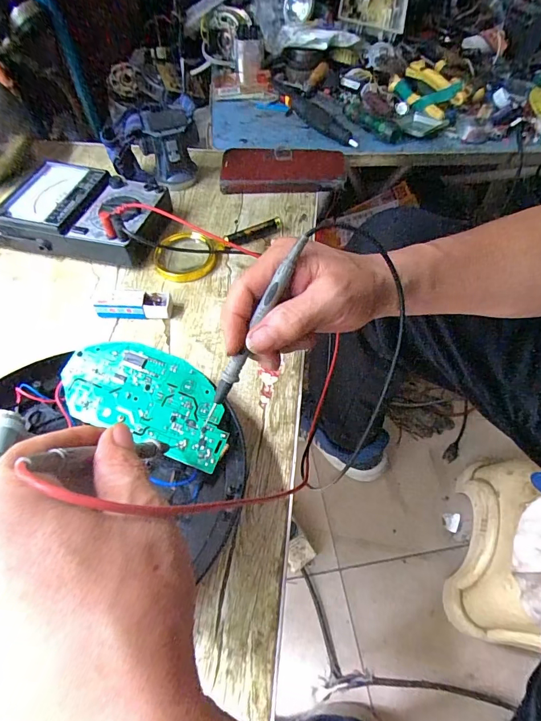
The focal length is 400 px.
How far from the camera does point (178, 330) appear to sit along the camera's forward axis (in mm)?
395

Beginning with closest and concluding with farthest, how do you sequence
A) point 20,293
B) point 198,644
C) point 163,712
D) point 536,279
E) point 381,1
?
point 163,712 → point 198,644 → point 536,279 → point 20,293 → point 381,1

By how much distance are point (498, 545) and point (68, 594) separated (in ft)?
2.107

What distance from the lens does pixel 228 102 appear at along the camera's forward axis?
670 mm

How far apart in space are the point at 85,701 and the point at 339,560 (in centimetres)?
67.7

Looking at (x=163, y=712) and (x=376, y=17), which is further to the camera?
(x=376, y=17)

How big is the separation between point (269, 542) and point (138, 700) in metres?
0.192

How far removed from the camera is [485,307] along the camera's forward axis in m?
0.345

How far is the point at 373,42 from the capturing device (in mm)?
717

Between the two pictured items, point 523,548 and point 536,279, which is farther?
point 523,548

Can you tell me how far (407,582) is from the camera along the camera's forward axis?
691 mm

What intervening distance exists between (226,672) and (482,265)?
0.348 meters

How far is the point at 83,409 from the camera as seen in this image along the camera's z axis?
307mm

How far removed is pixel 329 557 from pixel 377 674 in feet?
0.575

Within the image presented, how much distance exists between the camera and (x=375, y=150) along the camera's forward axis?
0.599 metres

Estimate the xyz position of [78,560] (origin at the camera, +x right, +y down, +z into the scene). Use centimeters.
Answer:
(-6.1, 6.3, 12.5)

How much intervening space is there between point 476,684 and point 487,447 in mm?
402

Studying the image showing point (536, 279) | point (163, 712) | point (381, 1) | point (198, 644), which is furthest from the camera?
point (381, 1)

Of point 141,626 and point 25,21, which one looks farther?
point 25,21

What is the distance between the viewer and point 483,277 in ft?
1.072

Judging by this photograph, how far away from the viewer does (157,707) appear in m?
0.107

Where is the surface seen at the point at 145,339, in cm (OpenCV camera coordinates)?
(-12.5, -2.1, 39.4)

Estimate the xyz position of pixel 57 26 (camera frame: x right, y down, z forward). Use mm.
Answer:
(-348, -545, 645)
